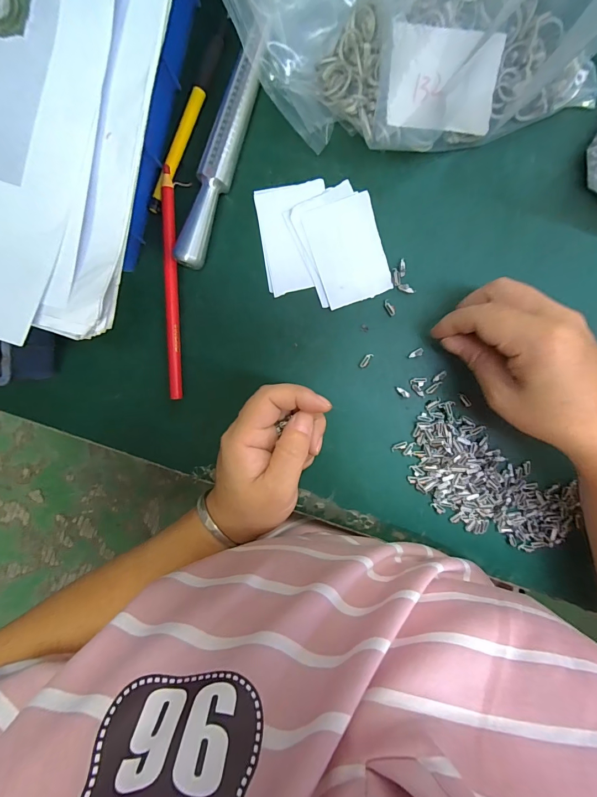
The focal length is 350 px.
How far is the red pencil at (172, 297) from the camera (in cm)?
26.7
